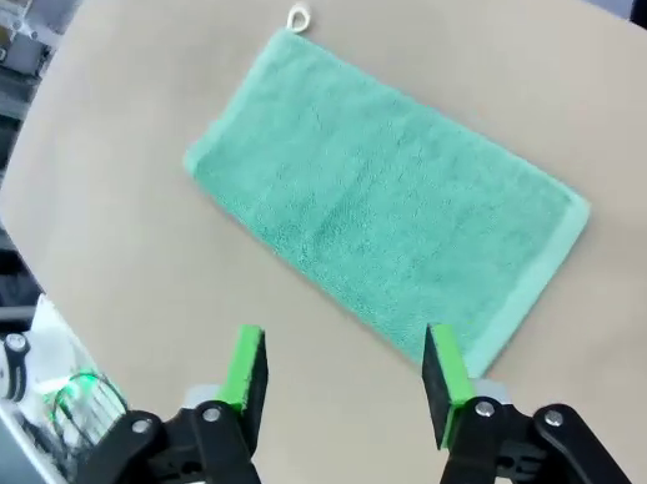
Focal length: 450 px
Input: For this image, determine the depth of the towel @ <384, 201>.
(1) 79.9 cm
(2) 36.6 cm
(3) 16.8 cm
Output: 2
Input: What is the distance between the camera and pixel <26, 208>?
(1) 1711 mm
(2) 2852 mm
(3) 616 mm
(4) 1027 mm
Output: 3
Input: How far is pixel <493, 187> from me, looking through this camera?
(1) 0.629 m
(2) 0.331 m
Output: 2
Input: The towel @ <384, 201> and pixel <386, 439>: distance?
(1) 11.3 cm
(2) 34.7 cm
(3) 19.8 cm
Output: 3
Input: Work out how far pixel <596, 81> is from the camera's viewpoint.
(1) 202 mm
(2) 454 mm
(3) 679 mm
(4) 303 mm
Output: 4
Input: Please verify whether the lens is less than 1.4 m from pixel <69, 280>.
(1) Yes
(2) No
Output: 1
